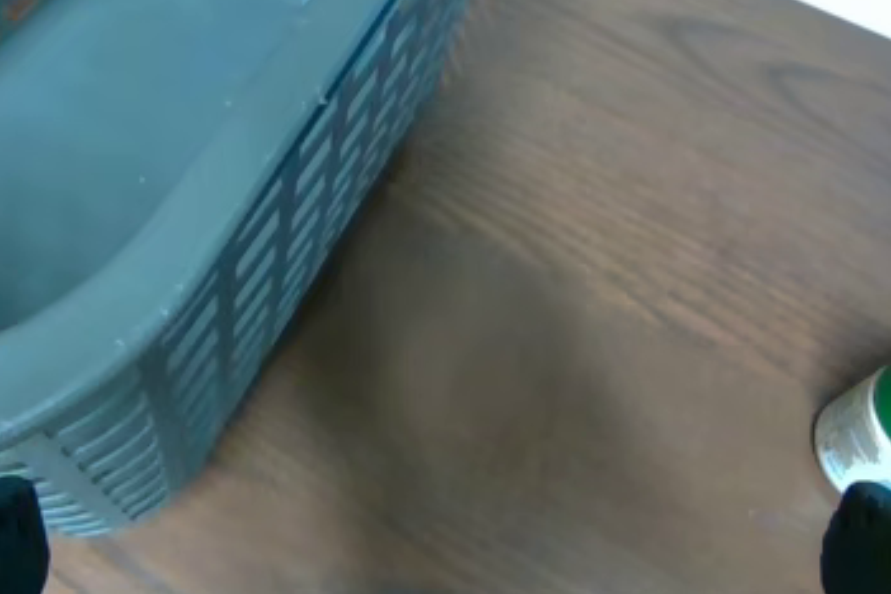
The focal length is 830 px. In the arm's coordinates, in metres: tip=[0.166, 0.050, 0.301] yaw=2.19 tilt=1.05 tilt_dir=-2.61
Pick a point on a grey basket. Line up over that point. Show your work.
Grey basket: pixel (247, 158)
Where the gripper would land: below the picture
Error right in the picture: about -0.032 m
Error up in the picture: about 0.081 m
Picture right, in the arm's axes = (cos(yaw), sin(yaw)) = (cos(2.19), sin(2.19)) = (-0.580, 0.814)
Picture up, in the arm's axes = (-sin(yaw), cos(yaw)) = (-0.814, -0.580)
Move = error right * picture right + error up * picture up = -0.032 * (-0.580, 0.814) + 0.081 * (-0.814, -0.580) = (-0.047, -0.073) m
Target = tip + move = (0.166, 0.050) + (-0.047, -0.073) = (0.119, -0.023) m
Distance to move = sqrt((-0.047)^2 + (-0.073)^2) = 0.087 m
Lined up before moving (within 0.02 m)? 0.087 >= 0.02, so no
